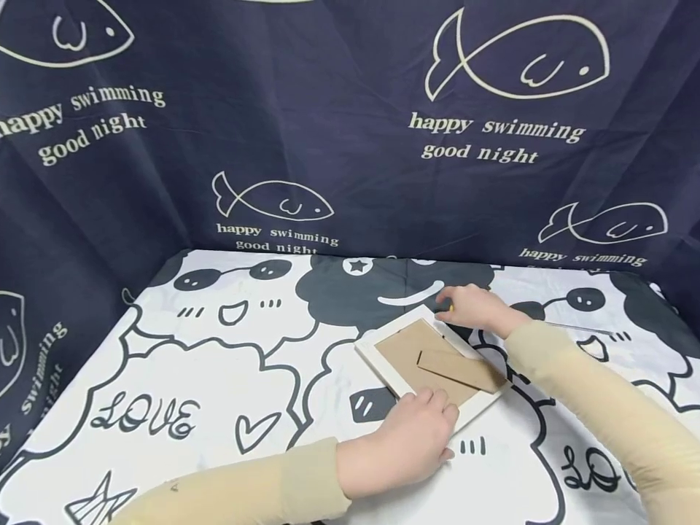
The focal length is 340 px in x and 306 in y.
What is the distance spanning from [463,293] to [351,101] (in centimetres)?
35.3

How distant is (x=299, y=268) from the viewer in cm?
70.8

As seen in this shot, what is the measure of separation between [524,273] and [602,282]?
157 mm

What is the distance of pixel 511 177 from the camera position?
55.4cm

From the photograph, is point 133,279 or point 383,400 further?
point 133,279

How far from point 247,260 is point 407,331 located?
0.371 m

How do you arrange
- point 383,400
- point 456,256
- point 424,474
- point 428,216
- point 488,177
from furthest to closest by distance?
point 456,256 > point 428,216 > point 488,177 > point 383,400 > point 424,474

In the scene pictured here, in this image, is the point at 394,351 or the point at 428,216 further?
the point at 428,216

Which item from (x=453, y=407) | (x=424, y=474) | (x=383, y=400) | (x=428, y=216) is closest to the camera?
(x=424, y=474)

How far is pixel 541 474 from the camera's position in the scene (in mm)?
414

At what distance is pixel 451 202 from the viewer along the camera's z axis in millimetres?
609

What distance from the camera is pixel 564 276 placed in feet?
2.209

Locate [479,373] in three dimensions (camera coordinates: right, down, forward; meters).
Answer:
(0.191, 0.183, 0.492)

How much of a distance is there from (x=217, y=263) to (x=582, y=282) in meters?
0.739

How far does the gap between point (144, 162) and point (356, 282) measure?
44.9 cm

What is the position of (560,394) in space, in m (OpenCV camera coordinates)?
(0.235, 0.165, 0.365)

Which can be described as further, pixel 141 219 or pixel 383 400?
pixel 141 219

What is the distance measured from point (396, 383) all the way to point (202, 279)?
0.431 m

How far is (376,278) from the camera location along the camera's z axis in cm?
67.7

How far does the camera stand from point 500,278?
0.671 meters

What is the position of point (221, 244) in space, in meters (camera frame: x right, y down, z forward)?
(-0.278, -0.044, 0.777)

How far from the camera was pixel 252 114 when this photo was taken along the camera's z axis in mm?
538

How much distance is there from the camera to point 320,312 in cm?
62.3
